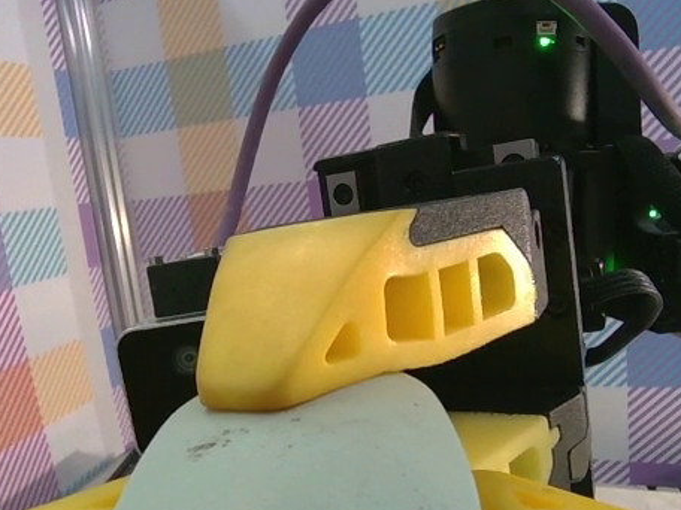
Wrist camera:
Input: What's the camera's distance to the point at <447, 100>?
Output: 0.213 metres
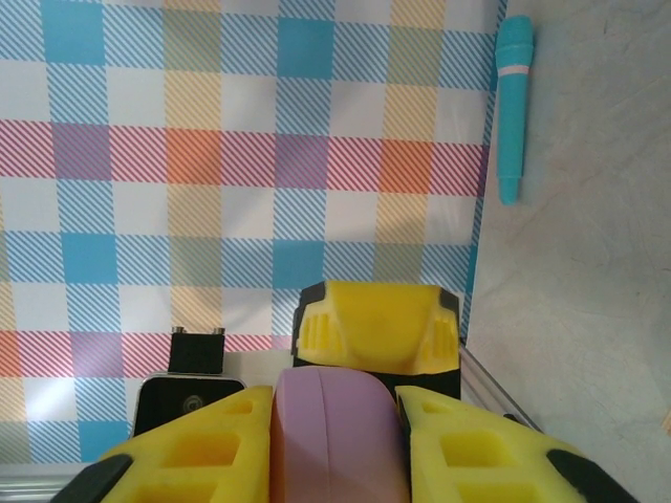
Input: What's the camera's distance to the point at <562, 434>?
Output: 0.450 metres
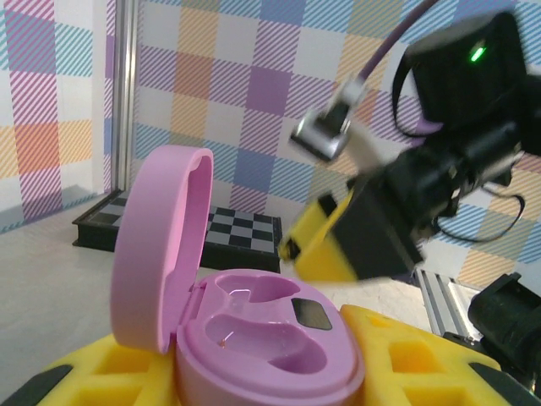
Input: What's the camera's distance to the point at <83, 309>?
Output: 0.423 metres
